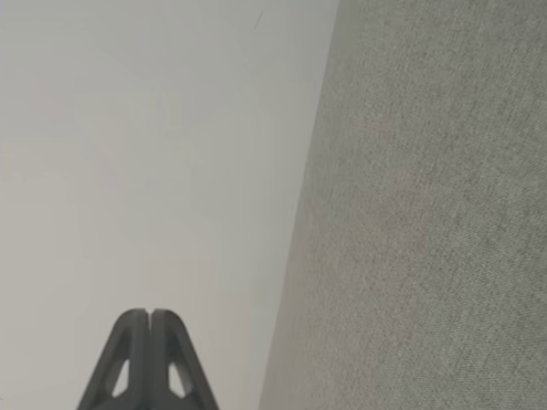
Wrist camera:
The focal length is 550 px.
Which is nearer in depth, the surface at (224, 106) or the surface at (412, 128)? Answer in JSON.

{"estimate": "surface at (412, 128)"}

I need to know if the surface at (90, 52) is closer than 20 cm to the camera. Answer in JSON.

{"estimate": false}

Has the surface at (135, 70) got more than 110 cm of space between it and the camera? Answer in JSON.

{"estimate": false}

What's the straight distance from the surface at (155, 44) over to the surface at (412, 128) in centimetres? Answer in JSON.

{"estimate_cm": 32.0}

